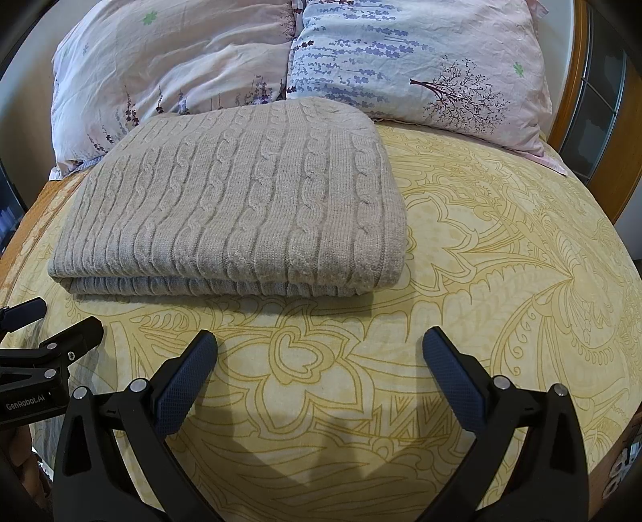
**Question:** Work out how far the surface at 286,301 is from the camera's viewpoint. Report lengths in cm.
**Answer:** I'd estimate 12.8 cm.

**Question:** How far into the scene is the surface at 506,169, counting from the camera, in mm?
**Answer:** I'd say 223 mm.

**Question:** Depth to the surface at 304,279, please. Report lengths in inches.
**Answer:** It's roughly 3.9 in from the lens.

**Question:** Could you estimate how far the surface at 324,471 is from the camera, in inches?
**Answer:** 3.0 in from the camera.

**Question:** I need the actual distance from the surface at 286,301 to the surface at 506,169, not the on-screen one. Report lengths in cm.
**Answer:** ~29.3 cm

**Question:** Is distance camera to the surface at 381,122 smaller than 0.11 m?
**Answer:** No

